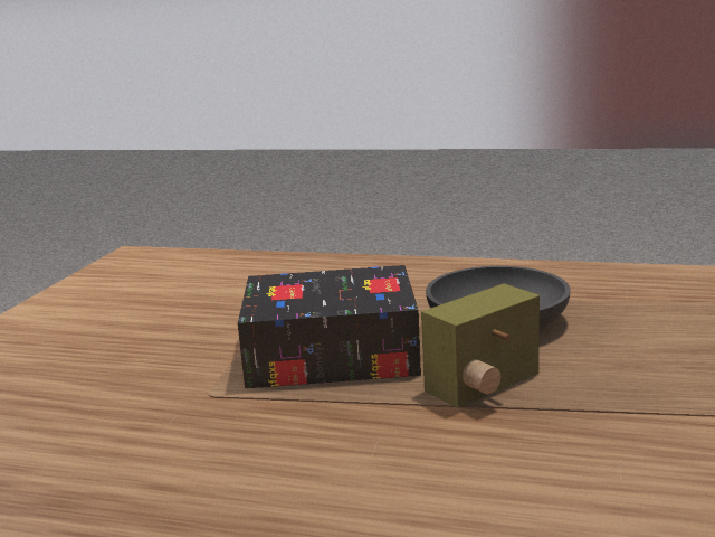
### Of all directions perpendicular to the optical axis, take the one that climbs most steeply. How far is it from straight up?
About 18 deg.

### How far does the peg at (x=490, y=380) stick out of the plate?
About 20 mm.

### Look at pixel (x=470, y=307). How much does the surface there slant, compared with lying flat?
About 0 deg.

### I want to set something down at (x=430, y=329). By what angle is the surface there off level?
About 90 deg.

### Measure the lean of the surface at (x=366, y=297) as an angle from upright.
About 90 deg.

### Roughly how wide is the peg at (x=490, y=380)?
About 21 mm.

